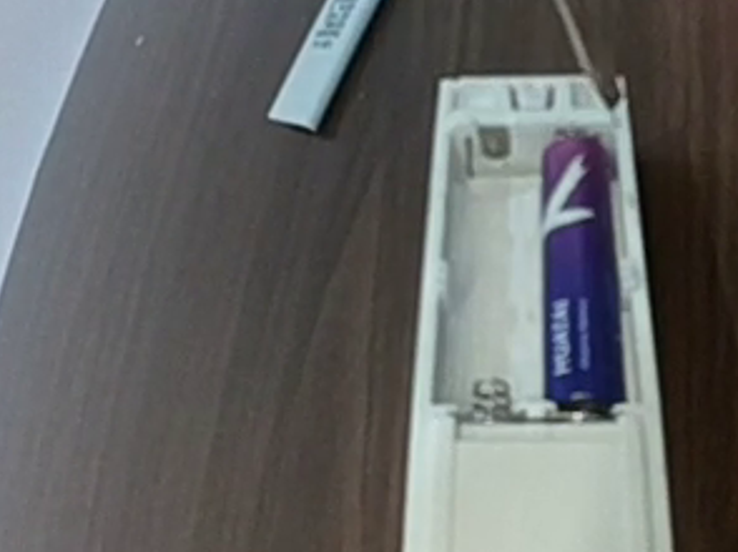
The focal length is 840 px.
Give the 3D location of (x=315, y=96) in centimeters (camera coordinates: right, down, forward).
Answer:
(-1.6, -4.9, 23.1)

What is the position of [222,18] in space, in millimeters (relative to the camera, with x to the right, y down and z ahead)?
(-65, -108, 349)

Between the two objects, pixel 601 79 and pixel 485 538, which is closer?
pixel 485 538

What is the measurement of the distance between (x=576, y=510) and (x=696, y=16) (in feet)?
0.31

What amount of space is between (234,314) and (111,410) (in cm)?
8.8

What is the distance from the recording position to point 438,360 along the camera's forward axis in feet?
0.34

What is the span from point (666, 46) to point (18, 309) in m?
0.43

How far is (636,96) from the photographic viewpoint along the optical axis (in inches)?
5.57

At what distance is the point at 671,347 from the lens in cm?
12.0

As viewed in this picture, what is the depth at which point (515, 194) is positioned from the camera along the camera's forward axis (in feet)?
0.40

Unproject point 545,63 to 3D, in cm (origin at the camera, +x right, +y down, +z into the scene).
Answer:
(3.5, -4.3, 16.5)

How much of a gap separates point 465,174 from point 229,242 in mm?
145

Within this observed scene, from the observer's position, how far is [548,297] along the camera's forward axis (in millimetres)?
105

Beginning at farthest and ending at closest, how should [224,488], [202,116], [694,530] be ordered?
[202,116], [224,488], [694,530]

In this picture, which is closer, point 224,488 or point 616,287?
point 616,287

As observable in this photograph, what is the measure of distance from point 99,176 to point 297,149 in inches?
8.32

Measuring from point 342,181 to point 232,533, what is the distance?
3.64 inches

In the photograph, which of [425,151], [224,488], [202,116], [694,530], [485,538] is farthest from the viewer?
[202,116]

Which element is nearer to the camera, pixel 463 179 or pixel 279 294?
pixel 463 179

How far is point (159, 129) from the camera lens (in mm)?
359

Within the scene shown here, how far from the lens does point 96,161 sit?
434mm

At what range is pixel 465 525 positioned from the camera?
8.8 centimetres

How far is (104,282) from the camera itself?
0.35 metres
